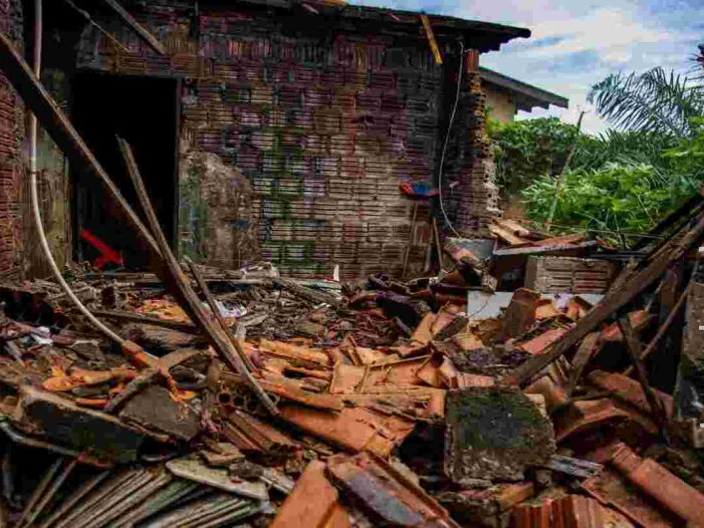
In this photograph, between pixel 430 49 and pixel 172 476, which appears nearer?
pixel 172 476

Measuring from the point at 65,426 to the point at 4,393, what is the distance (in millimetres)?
711

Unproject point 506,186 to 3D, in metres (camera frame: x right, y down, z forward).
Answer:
(4.00, -2.00, 14.86)

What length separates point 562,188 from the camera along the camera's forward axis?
12.0 m

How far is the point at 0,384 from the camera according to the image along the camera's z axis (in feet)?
11.4

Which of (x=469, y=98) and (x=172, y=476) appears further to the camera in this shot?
(x=469, y=98)

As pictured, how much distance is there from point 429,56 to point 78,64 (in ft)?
19.2

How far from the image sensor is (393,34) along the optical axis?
9.89m

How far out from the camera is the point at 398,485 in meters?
3.25

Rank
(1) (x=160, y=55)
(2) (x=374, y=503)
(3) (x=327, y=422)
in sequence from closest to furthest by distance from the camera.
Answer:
(2) (x=374, y=503)
(3) (x=327, y=422)
(1) (x=160, y=55)

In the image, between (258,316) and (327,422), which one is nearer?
(327,422)

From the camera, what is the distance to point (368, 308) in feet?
27.0

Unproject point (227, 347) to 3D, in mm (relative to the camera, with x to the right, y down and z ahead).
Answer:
(-893, 596, 4086)

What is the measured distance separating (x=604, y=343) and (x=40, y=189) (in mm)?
7928

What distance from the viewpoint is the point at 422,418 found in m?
3.96

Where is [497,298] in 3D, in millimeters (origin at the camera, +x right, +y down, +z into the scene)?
(1798, 425, 7095)

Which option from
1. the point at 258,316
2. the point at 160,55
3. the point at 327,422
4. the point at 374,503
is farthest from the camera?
the point at 160,55

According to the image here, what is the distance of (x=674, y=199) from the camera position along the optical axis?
33.0ft

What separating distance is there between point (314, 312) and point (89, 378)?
4369 mm

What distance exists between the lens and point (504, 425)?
3.60 meters

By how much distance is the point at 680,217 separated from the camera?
5794 mm

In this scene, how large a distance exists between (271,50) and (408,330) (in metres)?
5.49

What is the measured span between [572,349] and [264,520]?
3190 millimetres
